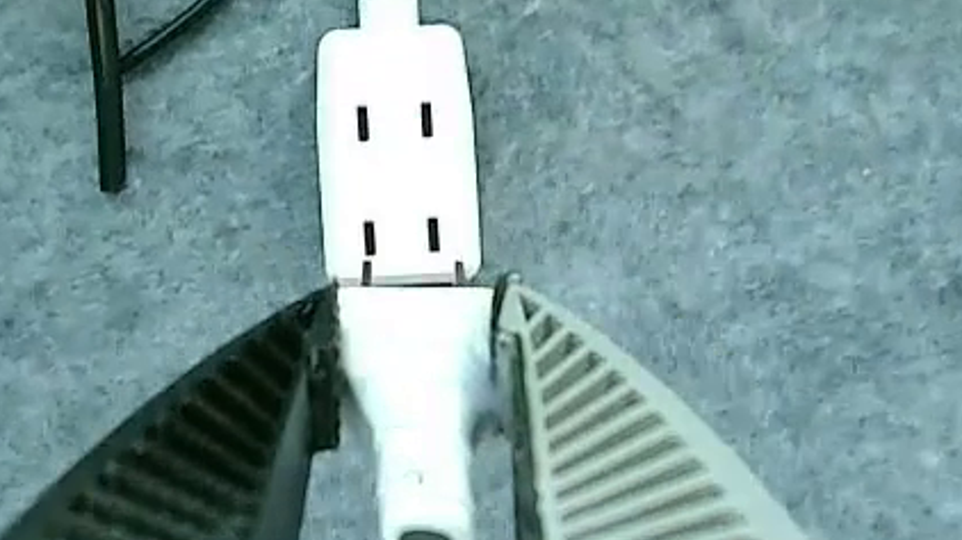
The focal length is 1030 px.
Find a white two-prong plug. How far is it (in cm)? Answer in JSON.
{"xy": [416, 424], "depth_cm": 12.2}
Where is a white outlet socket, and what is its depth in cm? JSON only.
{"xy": [402, 146], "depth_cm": 19.1}
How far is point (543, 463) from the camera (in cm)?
10.0
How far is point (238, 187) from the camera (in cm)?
21.0
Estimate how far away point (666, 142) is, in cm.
21.1
